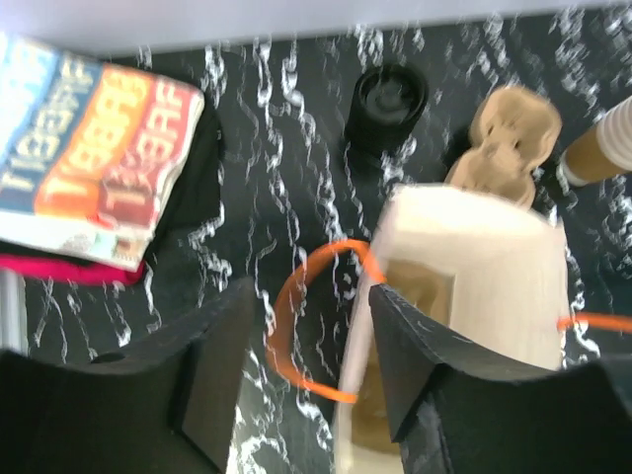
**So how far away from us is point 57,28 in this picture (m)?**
0.49

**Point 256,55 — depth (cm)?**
57

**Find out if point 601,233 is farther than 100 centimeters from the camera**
No.

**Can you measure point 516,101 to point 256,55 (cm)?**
38

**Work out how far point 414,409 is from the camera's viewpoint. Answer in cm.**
9

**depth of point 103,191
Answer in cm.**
44

